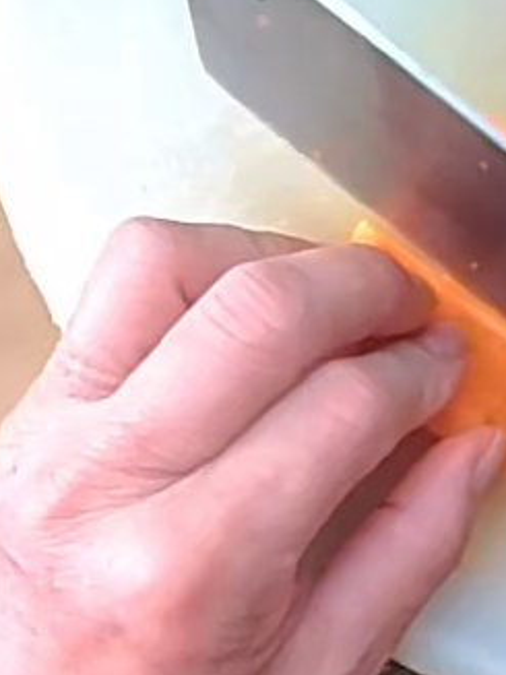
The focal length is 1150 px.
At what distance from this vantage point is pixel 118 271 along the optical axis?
0.20 meters

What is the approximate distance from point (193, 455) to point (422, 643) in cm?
6.8

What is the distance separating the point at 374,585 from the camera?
201 millimetres

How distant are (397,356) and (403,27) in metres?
0.09

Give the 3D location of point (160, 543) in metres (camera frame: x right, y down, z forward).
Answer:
(-0.014, 0.032, 0.175)

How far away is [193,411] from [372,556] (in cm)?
4.6

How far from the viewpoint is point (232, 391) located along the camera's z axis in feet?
0.60

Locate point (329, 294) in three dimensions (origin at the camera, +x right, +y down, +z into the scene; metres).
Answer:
(0.013, -0.007, 0.190)

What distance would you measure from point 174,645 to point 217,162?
0.354 feet

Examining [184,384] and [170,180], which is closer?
[184,384]

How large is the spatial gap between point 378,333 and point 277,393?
29 mm

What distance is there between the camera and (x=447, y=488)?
208 mm

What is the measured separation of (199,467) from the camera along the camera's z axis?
18.5cm

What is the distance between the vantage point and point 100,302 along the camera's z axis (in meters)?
0.20

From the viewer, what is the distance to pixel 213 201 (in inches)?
9.54

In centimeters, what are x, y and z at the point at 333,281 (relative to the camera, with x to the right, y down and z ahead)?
(1.3, -0.9, 19.2)

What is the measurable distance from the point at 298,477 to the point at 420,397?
0.108 feet

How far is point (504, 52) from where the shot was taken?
25.3cm

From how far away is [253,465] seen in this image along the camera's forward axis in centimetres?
18.2
